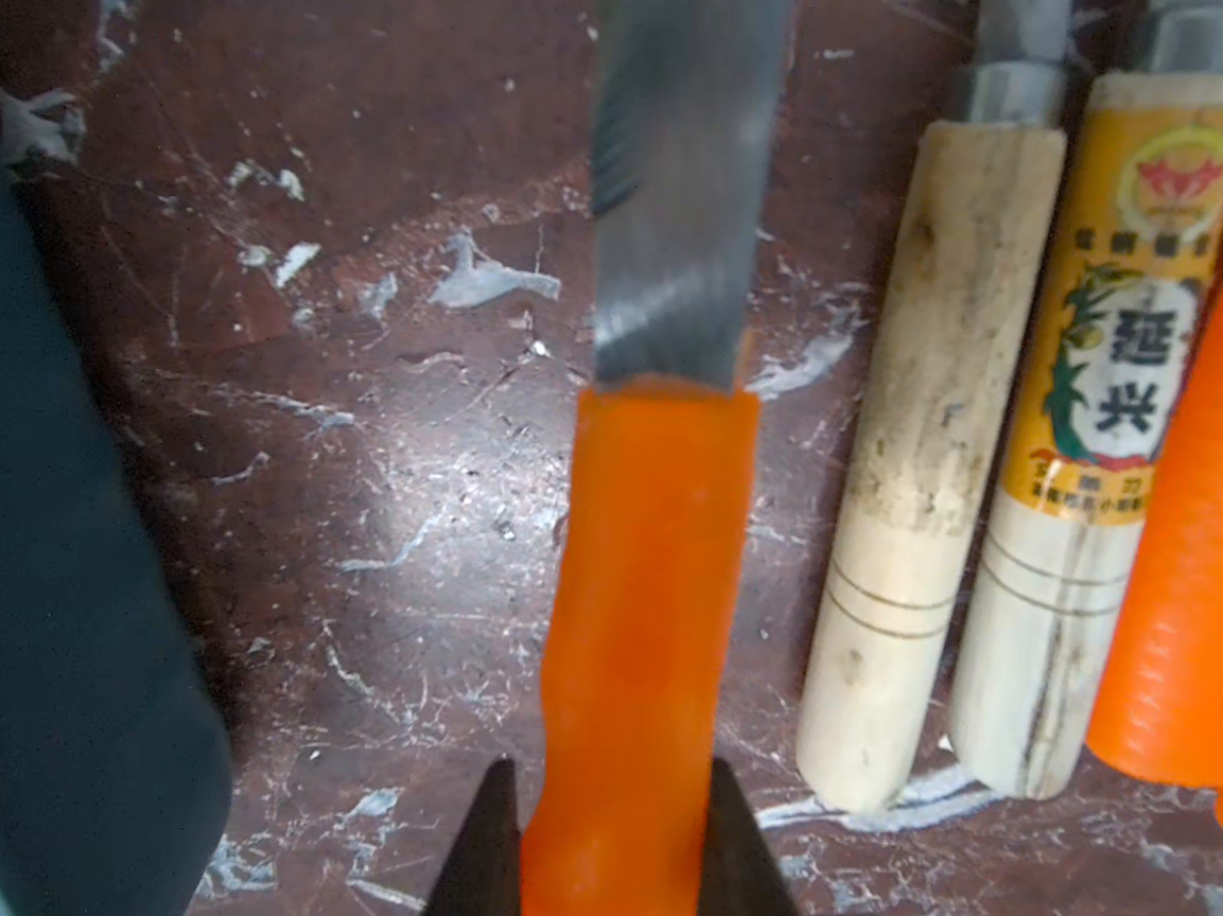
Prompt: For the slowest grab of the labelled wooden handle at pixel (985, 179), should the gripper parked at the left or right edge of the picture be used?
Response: left

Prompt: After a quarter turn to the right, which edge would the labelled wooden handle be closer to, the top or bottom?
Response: bottom

